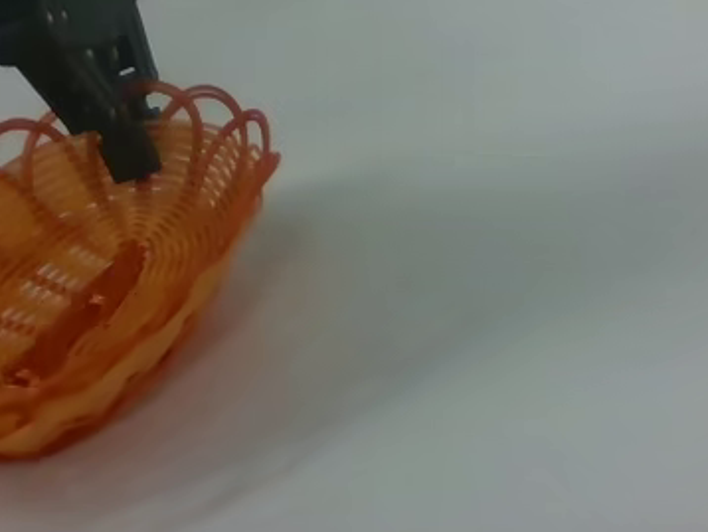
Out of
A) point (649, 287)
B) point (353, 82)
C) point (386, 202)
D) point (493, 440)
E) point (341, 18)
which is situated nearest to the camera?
point (493, 440)

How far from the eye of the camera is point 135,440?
354mm

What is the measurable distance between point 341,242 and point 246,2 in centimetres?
30.9

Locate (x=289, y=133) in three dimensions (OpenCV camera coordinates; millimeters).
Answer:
(-29, -59, 532)

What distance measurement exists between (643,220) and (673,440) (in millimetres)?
118

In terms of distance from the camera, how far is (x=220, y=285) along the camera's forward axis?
424mm

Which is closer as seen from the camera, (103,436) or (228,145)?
(103,436)

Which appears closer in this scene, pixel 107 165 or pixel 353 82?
pixel 107 165

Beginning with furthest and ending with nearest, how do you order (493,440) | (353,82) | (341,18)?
(341,18), (353,82), (493,440)

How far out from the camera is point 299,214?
46.2 cm

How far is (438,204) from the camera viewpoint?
1.484ft

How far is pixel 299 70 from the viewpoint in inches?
23.44

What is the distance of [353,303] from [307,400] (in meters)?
0.053

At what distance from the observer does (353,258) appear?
428mm

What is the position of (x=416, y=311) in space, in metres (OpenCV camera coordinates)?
(0.020, 0.015, 0.391)

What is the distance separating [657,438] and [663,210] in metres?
0.124

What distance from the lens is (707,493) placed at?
0.302 metres

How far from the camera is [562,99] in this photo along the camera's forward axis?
1.696ft

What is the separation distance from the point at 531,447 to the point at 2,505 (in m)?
0.149

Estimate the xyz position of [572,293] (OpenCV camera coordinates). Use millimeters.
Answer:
(70, 9, 387)

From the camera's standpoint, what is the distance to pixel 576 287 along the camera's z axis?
1.281 ft

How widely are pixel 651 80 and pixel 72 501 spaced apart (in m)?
0.314

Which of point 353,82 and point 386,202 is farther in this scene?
point 353,82
